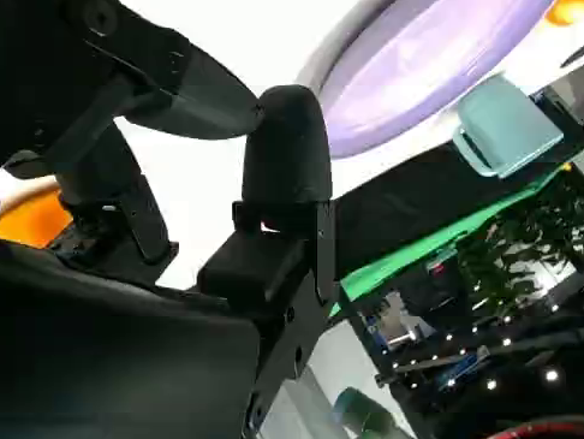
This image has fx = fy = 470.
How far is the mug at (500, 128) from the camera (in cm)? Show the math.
True size ≈ 9.1 cm
Endpoints: (465, 160), (531, 101)
Size in pixels = √((531 - 465)² + (160 - 101)²) = 89 px
Depth = focal length · true size / size in pixels = 470 · 9.1 / 89 = 48.1 cm
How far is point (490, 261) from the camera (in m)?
3.940
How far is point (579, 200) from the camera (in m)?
3.868
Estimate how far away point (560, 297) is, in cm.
436.0
